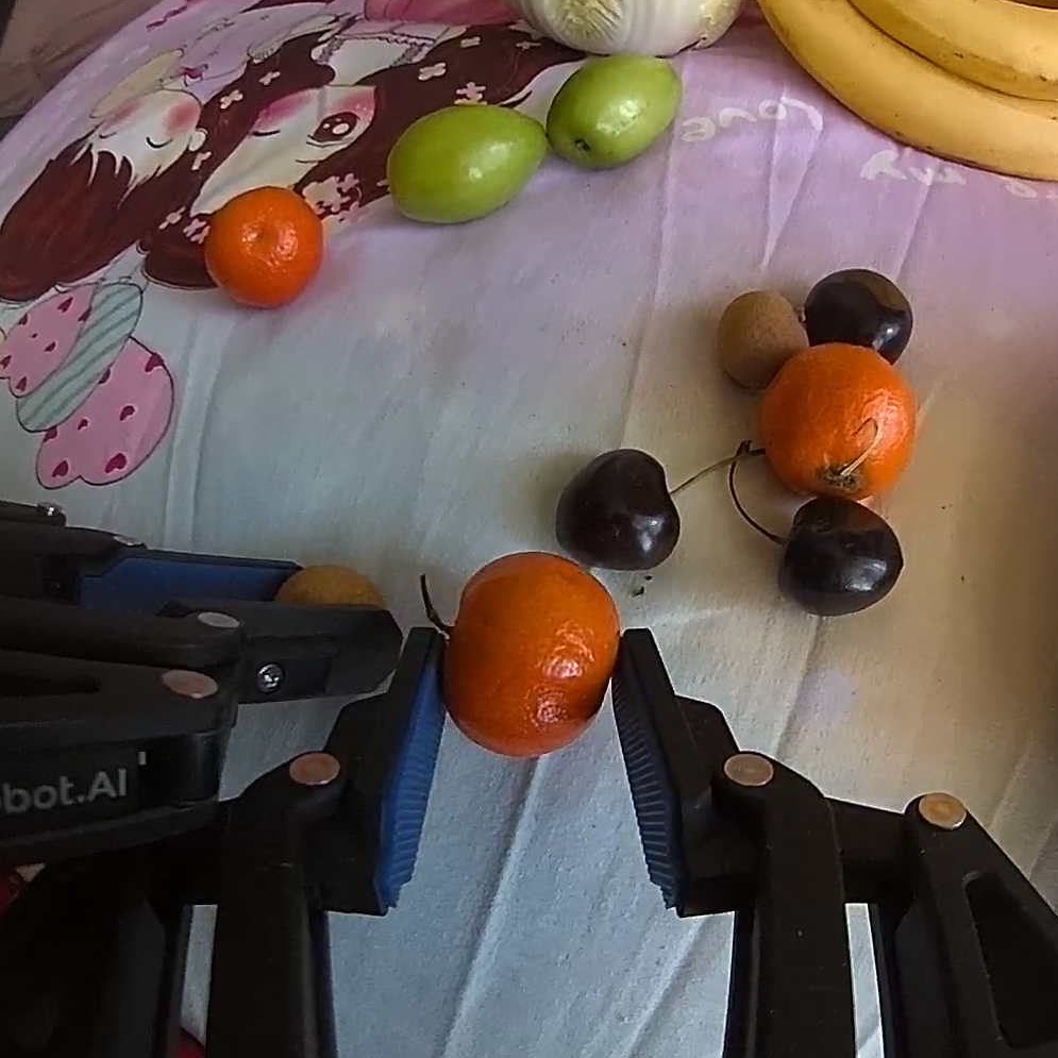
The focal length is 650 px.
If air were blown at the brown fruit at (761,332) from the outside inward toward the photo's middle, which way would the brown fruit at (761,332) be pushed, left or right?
Left.
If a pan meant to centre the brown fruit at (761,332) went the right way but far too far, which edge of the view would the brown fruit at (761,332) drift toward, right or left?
Left.
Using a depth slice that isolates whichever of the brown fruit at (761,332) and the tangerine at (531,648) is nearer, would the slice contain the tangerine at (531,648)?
Yes.
